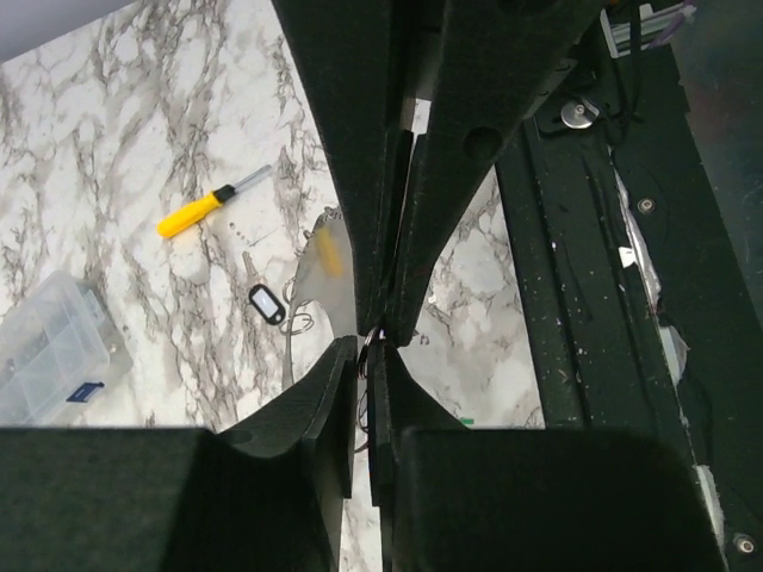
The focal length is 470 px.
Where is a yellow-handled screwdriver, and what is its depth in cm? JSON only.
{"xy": [194, 211], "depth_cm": 49.4}
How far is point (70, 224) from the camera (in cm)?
57.5
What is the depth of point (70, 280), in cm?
50.1
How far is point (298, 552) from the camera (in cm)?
6.6
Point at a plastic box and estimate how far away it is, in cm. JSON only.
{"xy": [54, 352], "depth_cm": 48.0}
